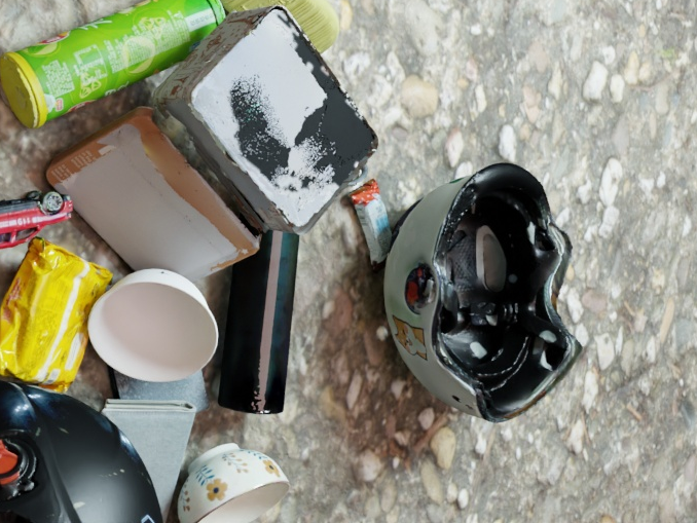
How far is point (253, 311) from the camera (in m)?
0.93
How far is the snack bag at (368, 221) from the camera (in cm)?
106.5
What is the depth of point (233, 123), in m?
0.79
